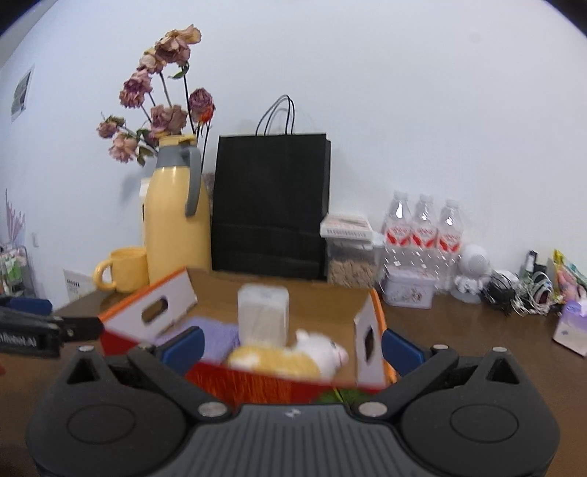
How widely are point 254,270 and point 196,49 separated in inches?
26.87

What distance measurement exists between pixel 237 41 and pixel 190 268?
24.87 inches

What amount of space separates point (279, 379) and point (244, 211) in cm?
43.1

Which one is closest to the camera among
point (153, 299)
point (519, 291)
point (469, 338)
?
point (153, 299)

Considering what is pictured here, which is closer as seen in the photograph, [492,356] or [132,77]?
[492,356]

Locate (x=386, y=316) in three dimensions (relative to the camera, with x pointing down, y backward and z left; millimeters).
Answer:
(95, -479, -172)

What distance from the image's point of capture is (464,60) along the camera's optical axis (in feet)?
1.428

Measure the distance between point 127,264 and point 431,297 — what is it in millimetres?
626

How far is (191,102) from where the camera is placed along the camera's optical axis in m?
0.452

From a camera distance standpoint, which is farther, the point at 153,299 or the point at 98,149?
the point at 98,149

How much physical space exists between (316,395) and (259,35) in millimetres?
804

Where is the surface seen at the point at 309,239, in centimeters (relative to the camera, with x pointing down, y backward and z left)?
(-5.1, -55.2, -3.1)

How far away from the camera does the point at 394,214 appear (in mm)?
587

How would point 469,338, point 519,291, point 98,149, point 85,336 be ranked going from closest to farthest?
point 85,336 < point 469,338 < point 519,291 < point 98,149

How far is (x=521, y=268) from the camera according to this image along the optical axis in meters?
0.546

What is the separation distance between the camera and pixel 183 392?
61 millimetres

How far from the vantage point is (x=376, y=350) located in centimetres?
28.2

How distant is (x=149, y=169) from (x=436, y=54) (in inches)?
34.60

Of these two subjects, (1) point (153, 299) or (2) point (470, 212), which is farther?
(2) point (470, 212)

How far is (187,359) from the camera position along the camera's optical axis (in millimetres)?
110

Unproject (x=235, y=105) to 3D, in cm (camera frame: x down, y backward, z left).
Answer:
(-41.6, -61.4, 15.3)

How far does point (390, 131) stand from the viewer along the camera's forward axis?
552 millimetres

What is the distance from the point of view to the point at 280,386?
21.9 centimetres
